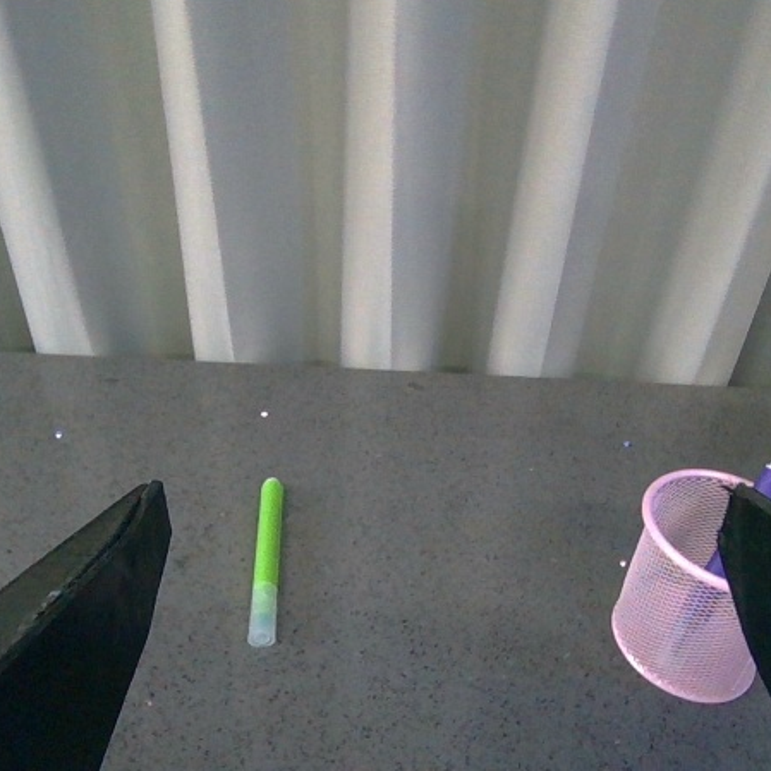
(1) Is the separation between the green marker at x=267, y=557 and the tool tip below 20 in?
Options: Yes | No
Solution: Yes
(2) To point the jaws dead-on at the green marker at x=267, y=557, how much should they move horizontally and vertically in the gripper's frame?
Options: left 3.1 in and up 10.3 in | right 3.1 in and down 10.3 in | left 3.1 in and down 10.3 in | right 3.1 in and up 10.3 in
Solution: left 3.1 in and down 10.3 in
